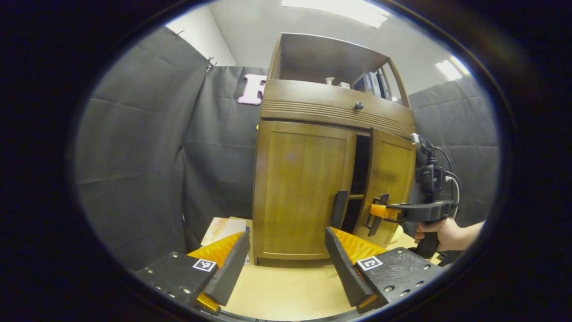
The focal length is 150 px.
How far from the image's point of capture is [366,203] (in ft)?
0.976

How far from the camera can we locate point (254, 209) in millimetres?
329

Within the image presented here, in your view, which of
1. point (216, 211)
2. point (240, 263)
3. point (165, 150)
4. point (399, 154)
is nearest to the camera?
point (240, 263)

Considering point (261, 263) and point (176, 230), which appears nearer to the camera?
point (261, 263)

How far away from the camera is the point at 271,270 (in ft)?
1.202

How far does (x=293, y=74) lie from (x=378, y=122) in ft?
1.784

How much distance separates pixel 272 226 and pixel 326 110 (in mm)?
356

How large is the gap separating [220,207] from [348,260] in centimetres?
86.0

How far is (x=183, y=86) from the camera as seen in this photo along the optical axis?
0.575 m

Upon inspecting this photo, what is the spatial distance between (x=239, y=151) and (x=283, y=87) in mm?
557

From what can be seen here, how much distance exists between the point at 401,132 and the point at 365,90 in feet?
0.801

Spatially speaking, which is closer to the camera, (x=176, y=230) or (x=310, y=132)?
(x=310, y=132)

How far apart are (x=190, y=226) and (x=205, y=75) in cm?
120.7

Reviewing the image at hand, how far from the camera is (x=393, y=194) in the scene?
1.026 feet

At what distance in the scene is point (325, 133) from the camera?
31.6 centimetres

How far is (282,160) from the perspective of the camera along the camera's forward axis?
1.046 feet

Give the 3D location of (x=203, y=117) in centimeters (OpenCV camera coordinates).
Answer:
(-50.6, -32.4, 73.3)

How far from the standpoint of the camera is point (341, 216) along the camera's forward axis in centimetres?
32.0

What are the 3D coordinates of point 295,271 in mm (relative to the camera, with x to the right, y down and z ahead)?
(34, 429, 367)

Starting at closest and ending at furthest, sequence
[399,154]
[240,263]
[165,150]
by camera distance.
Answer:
[240,263], [399,154], [165,150]

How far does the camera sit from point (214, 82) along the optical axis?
740mm

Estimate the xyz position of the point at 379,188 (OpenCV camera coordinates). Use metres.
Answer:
(0.236, 0.070, 0.300)

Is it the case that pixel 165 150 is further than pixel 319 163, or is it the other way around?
pixel 165 150
